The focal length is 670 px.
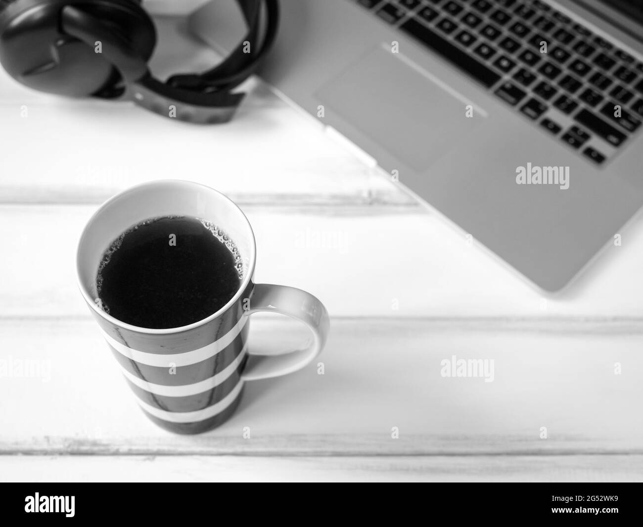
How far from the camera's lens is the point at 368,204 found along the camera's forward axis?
0.65 metres

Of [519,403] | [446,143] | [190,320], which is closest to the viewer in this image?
[190,320]

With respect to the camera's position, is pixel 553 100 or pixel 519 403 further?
pixel 553 100

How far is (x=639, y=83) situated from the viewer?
69 cm

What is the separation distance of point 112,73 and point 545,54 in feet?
1.46

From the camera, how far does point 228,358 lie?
1.49 feet

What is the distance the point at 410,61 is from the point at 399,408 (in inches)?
14.5

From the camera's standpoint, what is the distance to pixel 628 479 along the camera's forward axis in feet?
1.74

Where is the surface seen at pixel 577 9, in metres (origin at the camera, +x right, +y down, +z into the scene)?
(0.28, -0.28, 0.73)

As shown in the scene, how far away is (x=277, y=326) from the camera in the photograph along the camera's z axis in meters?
0.58

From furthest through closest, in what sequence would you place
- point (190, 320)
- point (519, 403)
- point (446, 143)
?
point (446, 143)
point (519, 403)
point (190, 320)

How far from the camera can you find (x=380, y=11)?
2.41ft

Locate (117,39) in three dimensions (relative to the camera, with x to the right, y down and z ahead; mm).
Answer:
(-181, -200, 596)

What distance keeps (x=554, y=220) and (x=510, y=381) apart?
0.52 ft

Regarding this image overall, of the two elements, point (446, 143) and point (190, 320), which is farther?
point (446, 143)

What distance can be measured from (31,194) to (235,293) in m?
0.31

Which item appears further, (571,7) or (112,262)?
(571,7)

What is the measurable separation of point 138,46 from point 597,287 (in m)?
0.49

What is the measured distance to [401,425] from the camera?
21.4 inches

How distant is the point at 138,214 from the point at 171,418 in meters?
0.16

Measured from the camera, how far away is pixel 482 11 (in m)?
0.73

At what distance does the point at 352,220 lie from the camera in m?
0.64

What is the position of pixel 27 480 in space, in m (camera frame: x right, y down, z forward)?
(-0.23, 0.17, 0.51)
